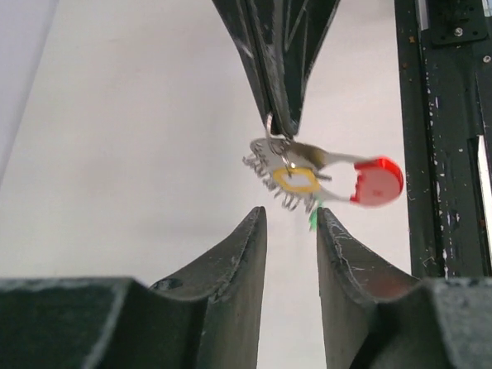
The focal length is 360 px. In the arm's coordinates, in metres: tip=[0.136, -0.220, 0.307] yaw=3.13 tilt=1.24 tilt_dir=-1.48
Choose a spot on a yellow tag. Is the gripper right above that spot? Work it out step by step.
Yellow tag: pixel (296, 179)
Where the gripper would land: (363, 268)
Error right in the picture: about -0.007 m
Error up in the picture: about 0.027 m
Picture right, in the arm's axes = (cos(yaw), sin(yaw)) = (cos(3.13), sin(3.13)) = (-1.000, 0.012)
Picture up, in the arm's axes = (-sin(yaw), cos(yaw)) = (-0.012, -1.000)
Move = error right * picture right + error up * picture up = -0.007 * (-1.000, 0.012) + 0.027 * (-0.012, -1.000) = (0.007, -0.027) m
New position = tip + move = (0.136, -0.220) + (0.007, -0.027) = (0.143, -0.247) m
Distance to move = sqrt(0.007^2 + (-0.027)^2) = 0.028 m
Lined up (within 0.02 m)? 0.028 >= 0.02, so no
